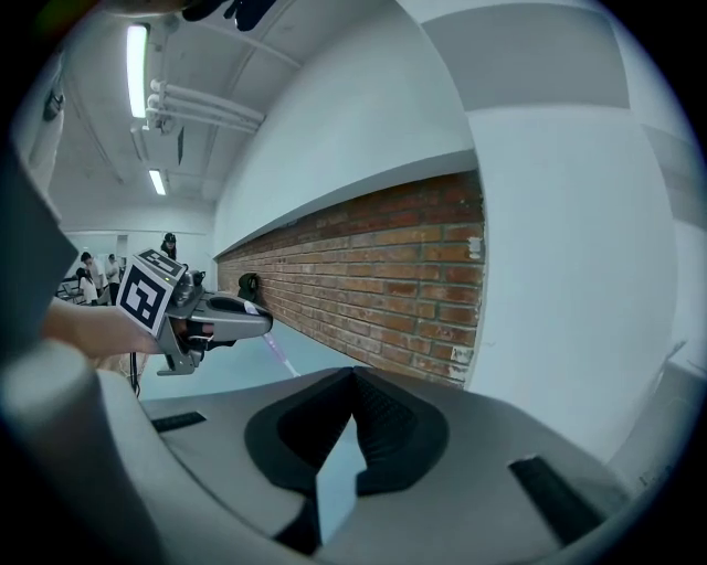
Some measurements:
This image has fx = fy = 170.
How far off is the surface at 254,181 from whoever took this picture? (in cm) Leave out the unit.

115.4

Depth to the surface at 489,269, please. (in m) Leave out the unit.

0.226

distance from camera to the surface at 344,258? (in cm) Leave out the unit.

68.6

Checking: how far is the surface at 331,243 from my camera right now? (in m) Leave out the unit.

0.732

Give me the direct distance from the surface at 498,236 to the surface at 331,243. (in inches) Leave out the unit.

24.5

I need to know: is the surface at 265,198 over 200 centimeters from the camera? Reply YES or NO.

NO

